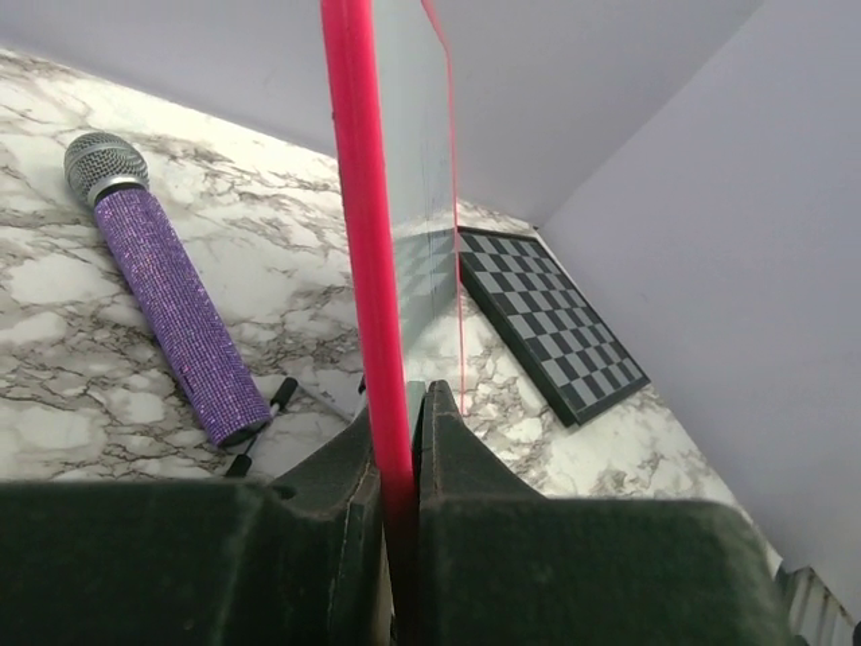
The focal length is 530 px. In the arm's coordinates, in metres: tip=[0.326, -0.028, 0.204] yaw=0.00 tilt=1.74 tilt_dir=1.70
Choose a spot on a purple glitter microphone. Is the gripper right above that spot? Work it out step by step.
Purple glitter microphone: at (105, 171)
Spot straight below the gripper: (182, 632)
Error right in the picture ≈ -0.156 m
Error up in the picture ≈ 0.222 m
Picture right, in the arm's axes = (cos(yaw), sin(yaw)) = (cos(0.00), sin(0.00)) = (1.000, 0.000)
Picture up, in the arm's axes = (-sin(yaw), cos(yaw)) = (0.000, 1.000)
Move = error right * picture right + error up * picture up = -0.156 * (1.000, 0.000) + 0.222 * (0.000, 1.000) = (-0.156, 0.222) m
Goal = tip + move = (0.326, -0.028) + (-0.156, 0.222) = (0.170, 0.194) m
Length of the move = sqrt((-0.156)^2 + 0.222^2) = 0.271 m
Lined up (within 0.02 m)? 0.271 >= 0.02, so no
